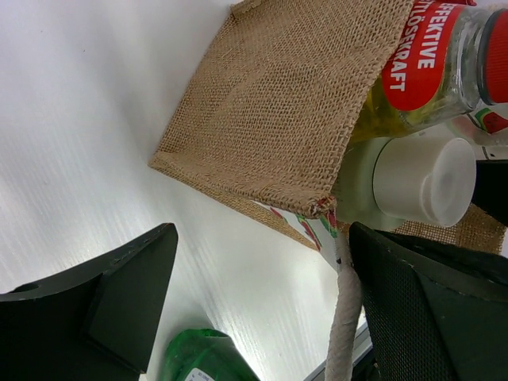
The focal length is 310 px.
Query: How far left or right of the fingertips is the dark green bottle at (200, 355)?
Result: 4.3cm to the left.
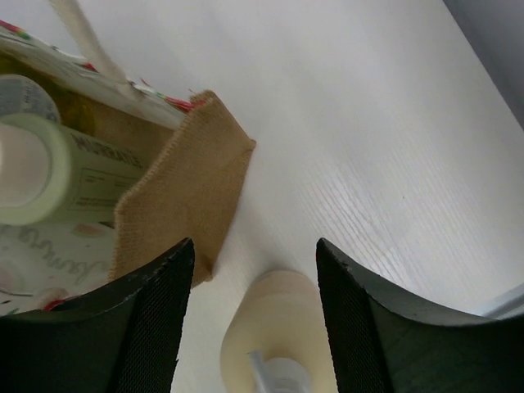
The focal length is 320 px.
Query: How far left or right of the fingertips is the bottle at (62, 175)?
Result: 11.6cm to the left.
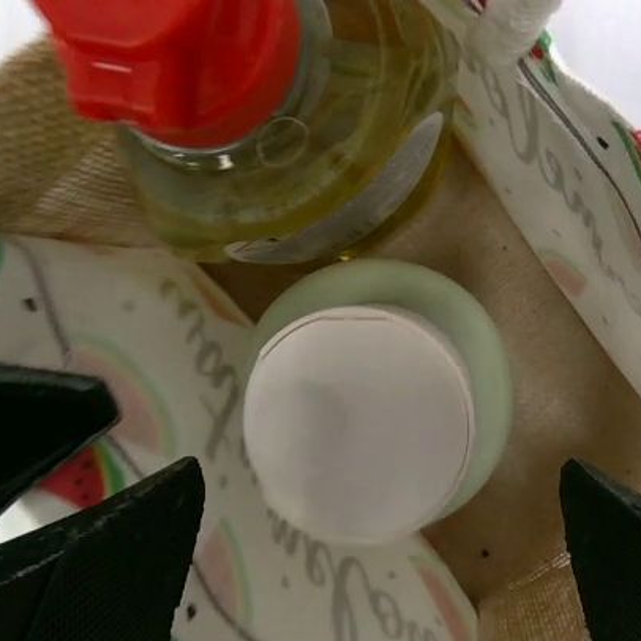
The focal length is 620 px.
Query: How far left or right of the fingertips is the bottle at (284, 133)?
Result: 1.4cm to the left.
